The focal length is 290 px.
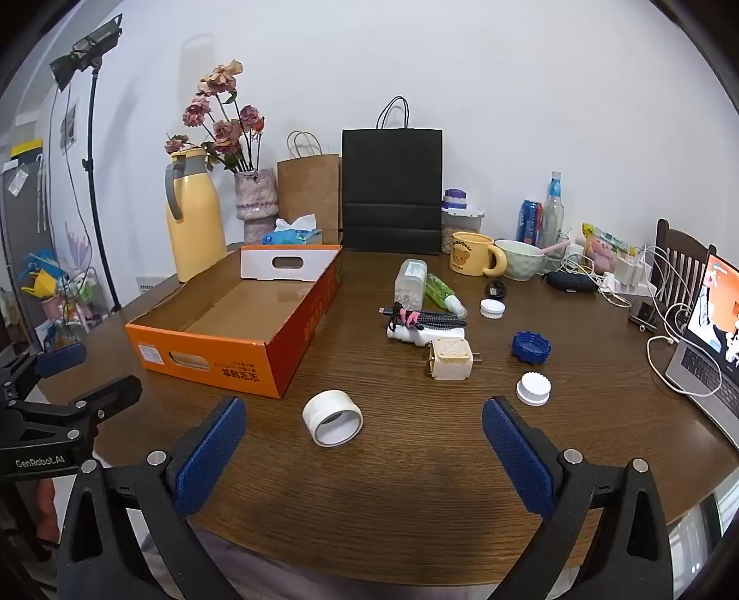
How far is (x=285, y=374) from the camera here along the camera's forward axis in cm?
28.0

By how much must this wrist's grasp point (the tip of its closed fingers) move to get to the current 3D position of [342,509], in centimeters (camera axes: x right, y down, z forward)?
(-1.8, 10.6, 4.2)

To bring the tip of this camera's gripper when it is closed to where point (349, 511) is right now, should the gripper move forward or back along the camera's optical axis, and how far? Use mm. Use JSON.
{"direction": "forward", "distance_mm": 40}

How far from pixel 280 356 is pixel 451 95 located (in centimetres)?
76.9

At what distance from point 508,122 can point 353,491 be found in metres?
0.865

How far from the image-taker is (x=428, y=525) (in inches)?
6.17

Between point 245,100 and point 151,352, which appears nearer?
point 151,352

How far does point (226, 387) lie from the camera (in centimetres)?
27.7

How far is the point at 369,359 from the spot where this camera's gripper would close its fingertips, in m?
0.201

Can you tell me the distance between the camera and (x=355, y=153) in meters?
0.617

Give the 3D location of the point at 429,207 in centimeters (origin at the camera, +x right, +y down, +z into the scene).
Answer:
(15.6, -25.6, 64.3)

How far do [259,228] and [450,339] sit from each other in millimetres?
670

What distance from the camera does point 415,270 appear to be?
1.346 feet

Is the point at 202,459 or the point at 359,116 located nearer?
the point at 202,459

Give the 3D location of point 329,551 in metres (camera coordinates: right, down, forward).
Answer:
(-0.024, 0.160, 0.140)

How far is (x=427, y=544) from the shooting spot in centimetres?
14.3

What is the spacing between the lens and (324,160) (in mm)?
683

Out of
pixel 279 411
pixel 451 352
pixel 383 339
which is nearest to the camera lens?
pixel 279 411

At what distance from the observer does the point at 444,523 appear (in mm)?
156

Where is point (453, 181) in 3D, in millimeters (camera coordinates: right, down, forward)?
(243, -364, 696)

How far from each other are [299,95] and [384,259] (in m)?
0.567

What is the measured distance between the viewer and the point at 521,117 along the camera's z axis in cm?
55.7

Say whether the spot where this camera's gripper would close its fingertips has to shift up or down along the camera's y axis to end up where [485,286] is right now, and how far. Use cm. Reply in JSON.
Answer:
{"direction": "up", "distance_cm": 9.0}

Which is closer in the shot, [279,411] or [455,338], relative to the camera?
[279,411]

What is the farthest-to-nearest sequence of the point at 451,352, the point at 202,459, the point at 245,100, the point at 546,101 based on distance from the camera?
the point at 245,100
the point at 546,101
the point at 451,352
the point at 202,459

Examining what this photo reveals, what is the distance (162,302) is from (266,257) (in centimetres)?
24.1

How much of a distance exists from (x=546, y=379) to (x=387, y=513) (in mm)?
215
